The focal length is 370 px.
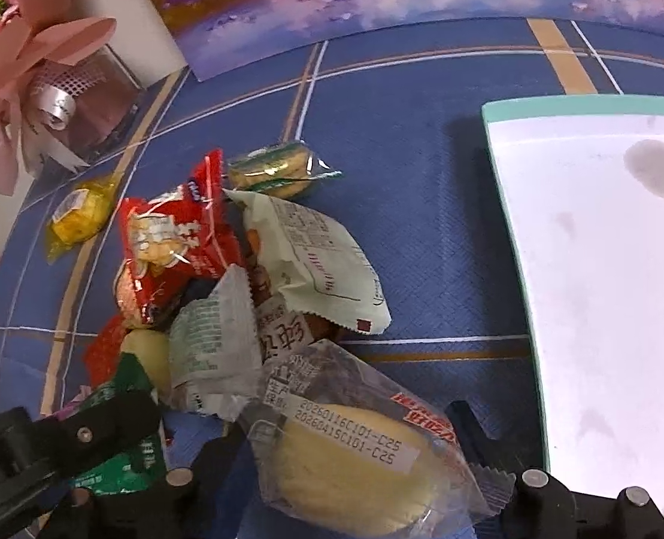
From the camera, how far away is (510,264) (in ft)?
0.525

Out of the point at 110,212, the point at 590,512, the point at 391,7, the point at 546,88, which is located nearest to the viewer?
the point at 590,512

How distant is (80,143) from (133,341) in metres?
0.347

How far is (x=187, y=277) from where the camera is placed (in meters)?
0.185

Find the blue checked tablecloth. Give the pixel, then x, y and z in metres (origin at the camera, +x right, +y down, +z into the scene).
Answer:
(405, 126), at (0.046, -0.094, 0.223)

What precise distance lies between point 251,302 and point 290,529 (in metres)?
0.109

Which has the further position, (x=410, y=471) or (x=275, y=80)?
(x=275, y=80)

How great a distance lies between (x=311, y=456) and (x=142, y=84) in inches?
22.29

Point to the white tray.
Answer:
(521, 244)

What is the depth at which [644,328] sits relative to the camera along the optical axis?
0.392 ft

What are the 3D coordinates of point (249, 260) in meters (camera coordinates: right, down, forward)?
(-0.040, -0.005, 0.174)

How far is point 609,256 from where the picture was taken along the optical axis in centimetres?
14.0

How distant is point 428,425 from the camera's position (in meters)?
0.090

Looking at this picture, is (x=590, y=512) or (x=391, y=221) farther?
(x=391, y=221)

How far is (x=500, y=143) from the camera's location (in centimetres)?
18.5

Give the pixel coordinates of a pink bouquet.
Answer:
(22, 66)

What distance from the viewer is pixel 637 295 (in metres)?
0.127

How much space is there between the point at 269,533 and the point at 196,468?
101mm

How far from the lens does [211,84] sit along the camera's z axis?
361 millimetres

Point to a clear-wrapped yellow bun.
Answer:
[358, 462]

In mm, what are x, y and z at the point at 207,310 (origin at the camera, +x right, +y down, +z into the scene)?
(-54, 17, 151)
